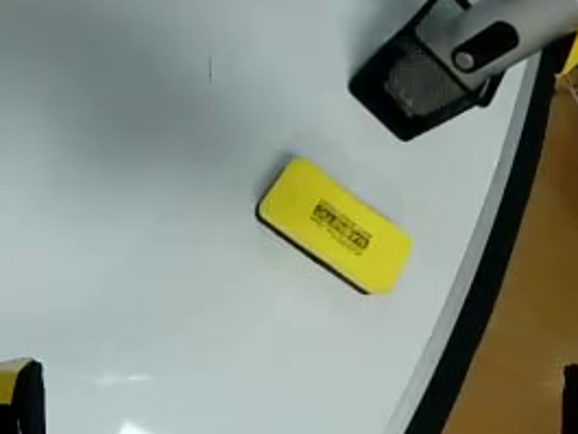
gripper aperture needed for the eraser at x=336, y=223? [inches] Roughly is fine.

2 in.

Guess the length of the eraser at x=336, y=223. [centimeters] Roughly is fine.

11 cm.

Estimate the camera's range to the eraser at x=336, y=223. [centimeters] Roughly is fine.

31 cm.

